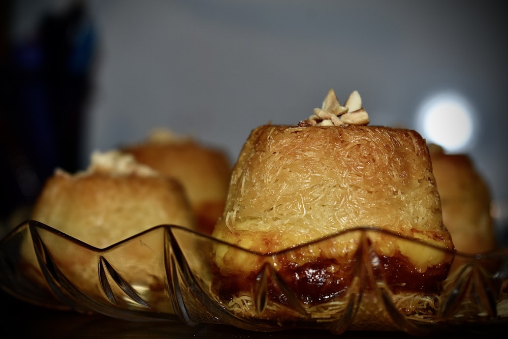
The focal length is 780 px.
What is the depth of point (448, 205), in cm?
29.6
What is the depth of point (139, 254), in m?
0.217
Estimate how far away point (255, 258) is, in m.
0.207
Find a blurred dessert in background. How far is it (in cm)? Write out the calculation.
Pixel: (112, 201)
Edges: (35, 202), (186, 197)
Apparent size = sqrt((186 - 35)^2 + (202 - 197)^2) = 151 px
Actual size: about 5.2 cm
Distance = focal length * actual size / apparent size = 780 * 5.2 / 151 = 26.9 cm
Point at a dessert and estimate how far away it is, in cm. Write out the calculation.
Pixel: (326, 206)
Edges: (215, 236), (436, 193)
Apparent size = sqrt((436 - 215)^2 + (236 - 193)^2) = 225 px
Actual size: about 6.1 cm
Distance = focal length * actual size / apparent size = 780 * 6.1 / 225 = 21.1 cm
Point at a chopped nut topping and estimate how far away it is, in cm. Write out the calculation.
Pixel: (338, 112)
Edges: (298, 123), (364, 109)
Apparent size = sqrt((364 - 298)^2 + (123 - 109)^2) = 67 px
Actual size: about 2.0 cm
Distance = focal length * actual size / apparent size = 780 * 2.0 / 67 = 23.3 cm
